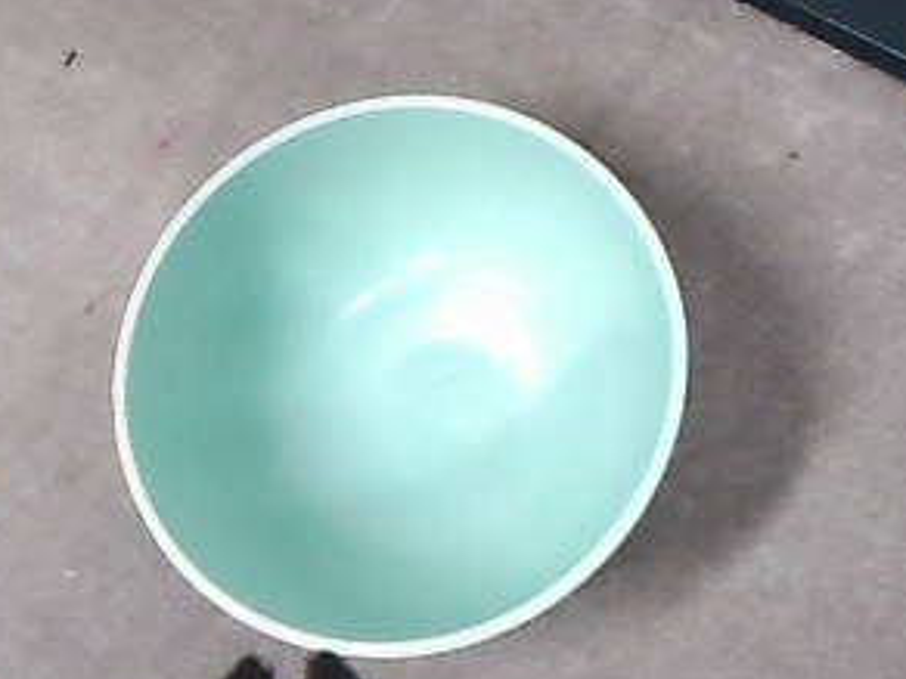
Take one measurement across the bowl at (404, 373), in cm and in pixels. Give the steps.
Actual span ≈ 11.3 cm
Edge pixels: (116, 376), (684, 376)
Apparent span = 684 − 116 = 568 px
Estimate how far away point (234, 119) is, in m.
0.378
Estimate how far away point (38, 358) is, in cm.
37.6
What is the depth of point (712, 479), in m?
0.314
